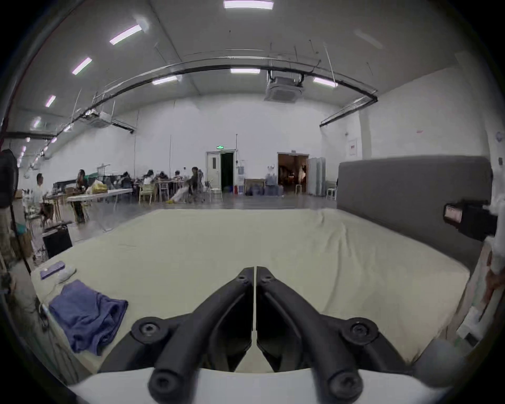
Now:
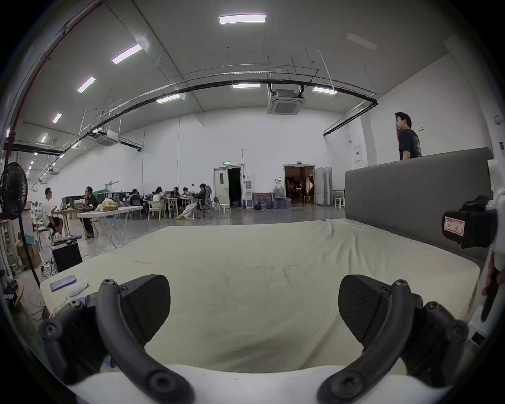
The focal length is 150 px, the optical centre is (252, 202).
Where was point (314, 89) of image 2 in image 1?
[314, 80]
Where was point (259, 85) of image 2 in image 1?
[258, 71]
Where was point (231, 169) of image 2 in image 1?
[224, 154]
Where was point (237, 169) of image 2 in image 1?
[231, 154]
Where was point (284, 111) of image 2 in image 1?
[282, 99]
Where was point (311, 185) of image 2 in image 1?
[304, 174]
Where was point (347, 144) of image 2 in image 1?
[343, 137]
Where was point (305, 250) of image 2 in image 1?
[294, 238]
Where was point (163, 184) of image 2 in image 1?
[155, 167]
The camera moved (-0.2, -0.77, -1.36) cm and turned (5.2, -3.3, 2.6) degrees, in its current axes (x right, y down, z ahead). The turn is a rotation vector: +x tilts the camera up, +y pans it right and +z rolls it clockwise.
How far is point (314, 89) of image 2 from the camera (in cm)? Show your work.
Same point in image 1: (314, 80)
Lens distortion: too large to triangulate
Depth by eye ≈ 491.3 cm
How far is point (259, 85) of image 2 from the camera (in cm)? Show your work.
Same point in image 1: (258, 71)
Lens distortion: too large to triangulate
Depth by eye ≈ 490.9 cm
